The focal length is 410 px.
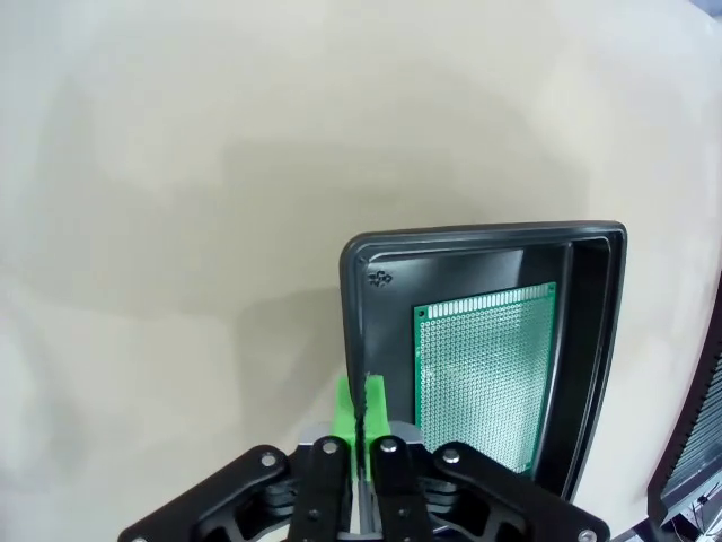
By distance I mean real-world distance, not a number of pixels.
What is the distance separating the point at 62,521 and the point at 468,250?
0.316m

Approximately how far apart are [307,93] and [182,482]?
0.726 ft

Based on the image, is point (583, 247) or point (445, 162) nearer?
point (583, 247)

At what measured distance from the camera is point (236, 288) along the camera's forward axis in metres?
0.180

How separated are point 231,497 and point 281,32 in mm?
171

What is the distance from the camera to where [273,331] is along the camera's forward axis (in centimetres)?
18.9

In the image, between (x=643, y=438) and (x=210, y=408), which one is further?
(x=643, y=438)

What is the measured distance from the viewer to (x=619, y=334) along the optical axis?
249 millimetres

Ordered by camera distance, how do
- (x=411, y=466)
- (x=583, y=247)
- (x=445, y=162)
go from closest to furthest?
(x=411, y=466), (x=583, y=247), (x=445, y=162)

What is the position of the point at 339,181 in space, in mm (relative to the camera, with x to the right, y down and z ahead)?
(-10, -42, 176)

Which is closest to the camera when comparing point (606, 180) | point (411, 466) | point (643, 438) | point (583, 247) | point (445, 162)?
point (411, 466)

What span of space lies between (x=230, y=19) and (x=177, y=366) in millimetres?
163

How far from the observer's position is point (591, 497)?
12.31 inches

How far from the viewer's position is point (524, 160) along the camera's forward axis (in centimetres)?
19.4

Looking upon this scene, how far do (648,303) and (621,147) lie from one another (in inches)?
4.76

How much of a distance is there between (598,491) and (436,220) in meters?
0.334

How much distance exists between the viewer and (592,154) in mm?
202

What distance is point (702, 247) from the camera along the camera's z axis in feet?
0.830

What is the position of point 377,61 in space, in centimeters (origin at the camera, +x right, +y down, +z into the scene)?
(0.7, -9.5, 16.4)

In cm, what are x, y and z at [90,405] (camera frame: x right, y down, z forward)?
(-14.7, 7.0, 17.8)

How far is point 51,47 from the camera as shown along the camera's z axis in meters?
0.125

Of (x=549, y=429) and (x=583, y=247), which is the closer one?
(x=583, y=247)

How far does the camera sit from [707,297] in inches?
10.79
